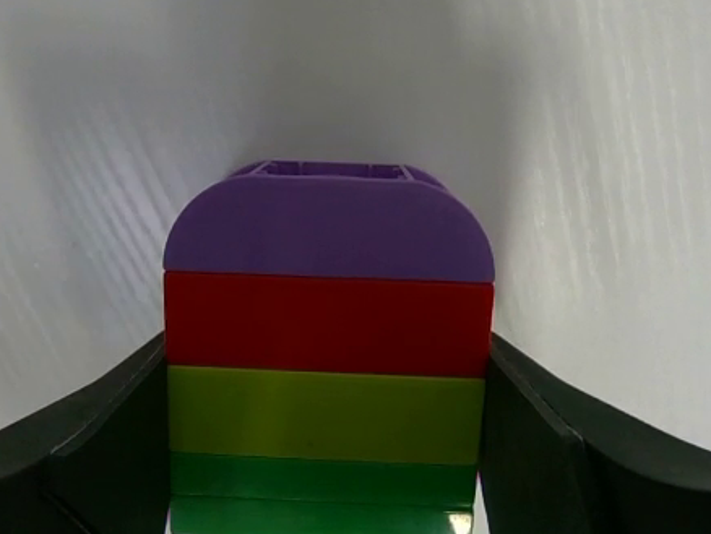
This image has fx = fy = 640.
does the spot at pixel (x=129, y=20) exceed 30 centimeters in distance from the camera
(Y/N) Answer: N.
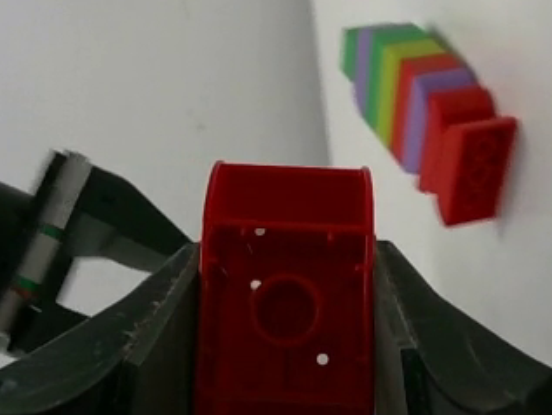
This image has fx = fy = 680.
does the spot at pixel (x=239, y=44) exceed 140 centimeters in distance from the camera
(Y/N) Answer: N.
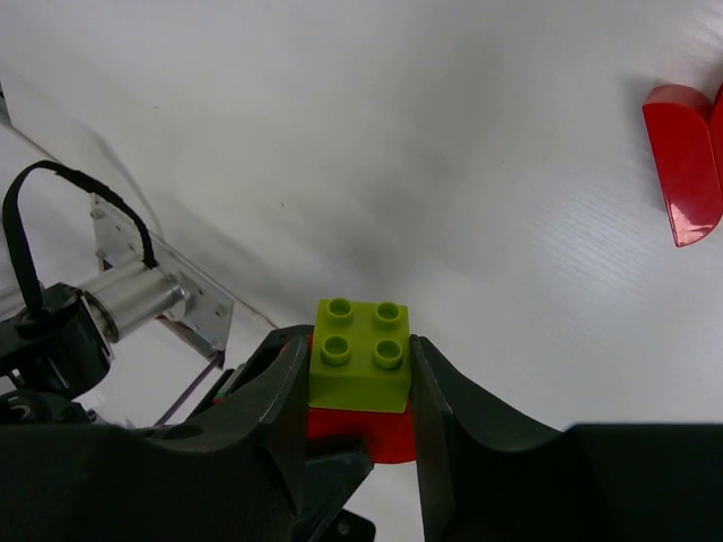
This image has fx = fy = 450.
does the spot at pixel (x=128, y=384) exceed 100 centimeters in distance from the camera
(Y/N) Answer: N.
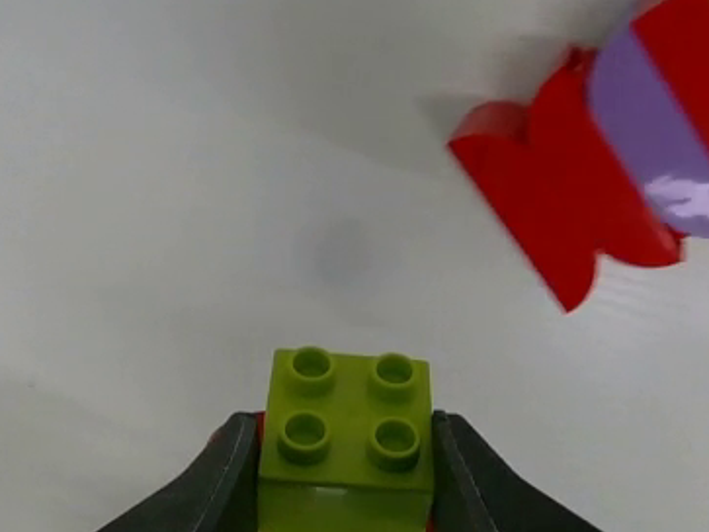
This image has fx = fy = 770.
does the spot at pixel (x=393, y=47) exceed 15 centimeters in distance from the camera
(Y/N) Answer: Y.
